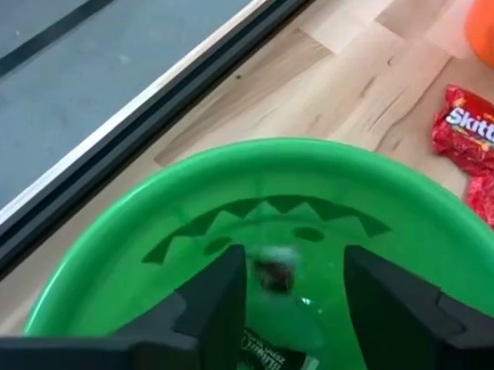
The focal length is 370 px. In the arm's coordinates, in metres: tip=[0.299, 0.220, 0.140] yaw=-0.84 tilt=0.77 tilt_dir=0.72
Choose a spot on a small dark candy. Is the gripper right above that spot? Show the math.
Small dark candy: pixel (276, 269)
Going straight down, the gripper lands at: (277, 312)
Error right in the image: about -0.002 m
Error up in the image: about 0.019 m
Image right, in the arm's axes = (cos(yaw), sin(yaw)) = (cos(-0.84), sin(-0.84)) = (0.667, -0.745)
Image up, in the arm's axes = (-sin(yaw), cos(yaw)) = (0.745, 0.667)
Move = error right * image right + error up * image up = -0.002 * (0.667, -0.745) + 0.019 * (0.745, 0.667) = (0.013, 0.014) m
New position = tip + move = (0.299, 0.220) + (0.013, 0.014) = (0.312, 0.234) m
Distance to move = sqrt(0.013^2 + 0.014^2) = 0.019 m
Lined up (within 0.02 m)? 0.019 < 0.02, so yes
